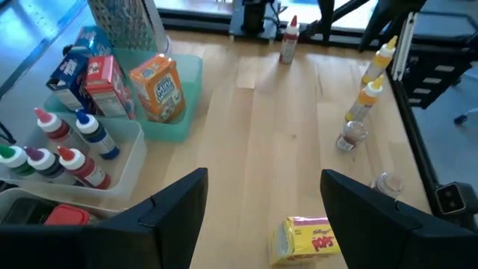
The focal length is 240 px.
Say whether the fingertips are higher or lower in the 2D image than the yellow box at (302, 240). higher
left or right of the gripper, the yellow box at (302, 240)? right
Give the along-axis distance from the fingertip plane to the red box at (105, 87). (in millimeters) 290mm
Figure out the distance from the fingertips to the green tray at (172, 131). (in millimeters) 355mm
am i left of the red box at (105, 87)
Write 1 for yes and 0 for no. 0
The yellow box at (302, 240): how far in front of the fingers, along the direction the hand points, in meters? 0.112m
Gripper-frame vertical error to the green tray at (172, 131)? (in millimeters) down by 85mm
